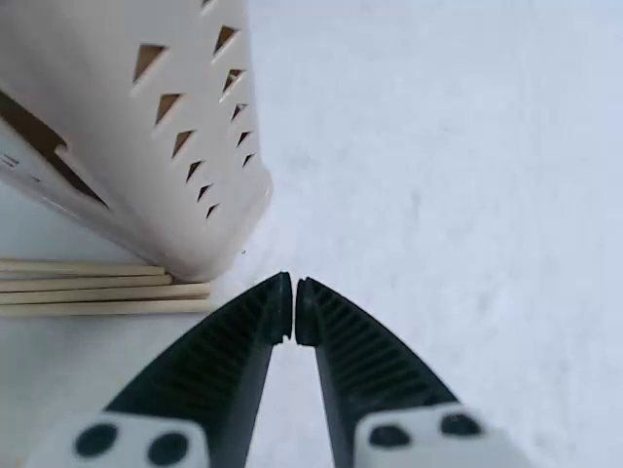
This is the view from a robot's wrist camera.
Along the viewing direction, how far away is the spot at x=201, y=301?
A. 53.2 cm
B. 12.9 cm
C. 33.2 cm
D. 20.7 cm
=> D
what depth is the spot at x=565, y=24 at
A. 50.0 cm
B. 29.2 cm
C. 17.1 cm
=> B
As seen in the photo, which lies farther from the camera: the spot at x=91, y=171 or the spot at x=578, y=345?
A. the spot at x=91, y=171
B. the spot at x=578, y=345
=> B
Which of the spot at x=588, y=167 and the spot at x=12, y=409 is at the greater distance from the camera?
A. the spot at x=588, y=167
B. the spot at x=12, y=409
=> A
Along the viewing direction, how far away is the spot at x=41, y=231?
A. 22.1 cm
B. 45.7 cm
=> A
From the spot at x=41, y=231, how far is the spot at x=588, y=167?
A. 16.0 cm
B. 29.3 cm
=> B
